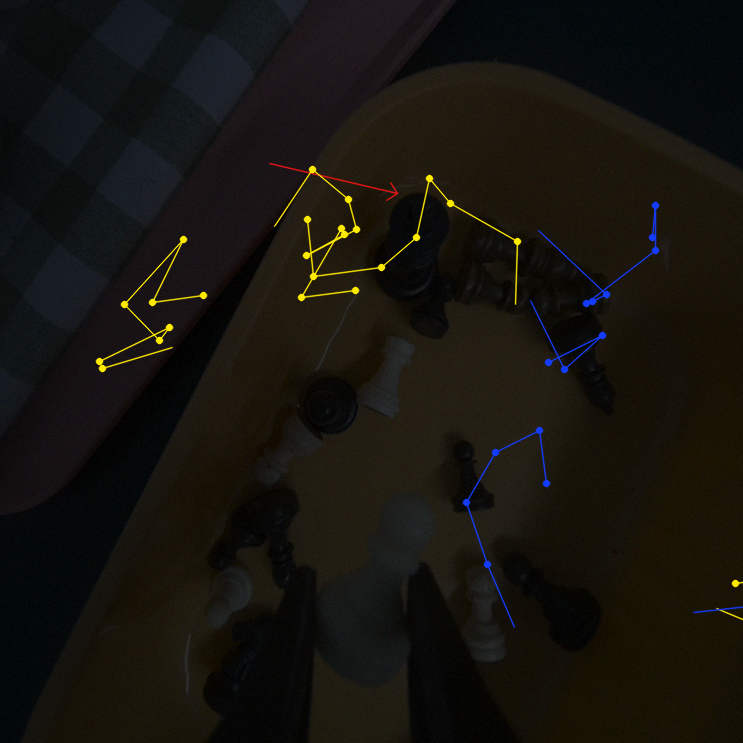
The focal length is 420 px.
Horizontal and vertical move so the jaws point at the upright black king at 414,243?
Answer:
1.6 centimetres to the right, then 6.2 centimetres up
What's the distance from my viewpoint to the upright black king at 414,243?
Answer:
About 12.2 centimetres
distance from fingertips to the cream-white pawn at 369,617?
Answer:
About 1.2 centimetres
